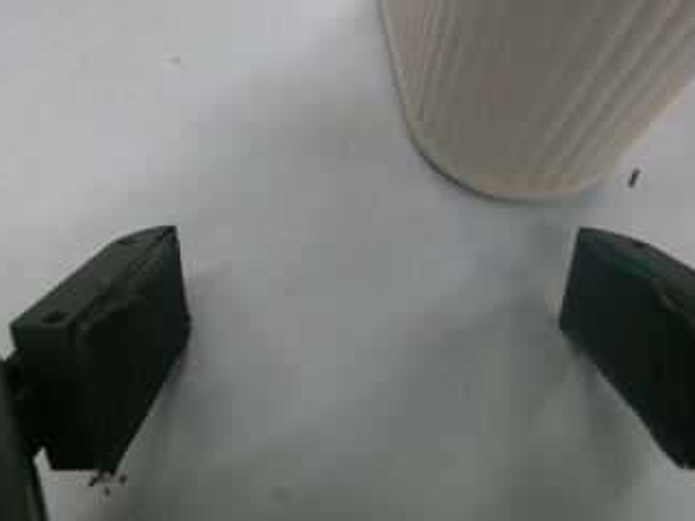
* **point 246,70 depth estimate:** 13.2 centimeters.
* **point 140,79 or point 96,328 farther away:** Point 140,79.
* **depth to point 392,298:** 10.6 centimeters.
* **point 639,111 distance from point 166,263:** 9.3 centimeters.
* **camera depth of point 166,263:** 8.2 centimeters.
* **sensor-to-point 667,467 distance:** 9.3 centimeters.
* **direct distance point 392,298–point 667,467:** 6.4 centimeters.
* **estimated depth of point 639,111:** 9.0 centimeters.
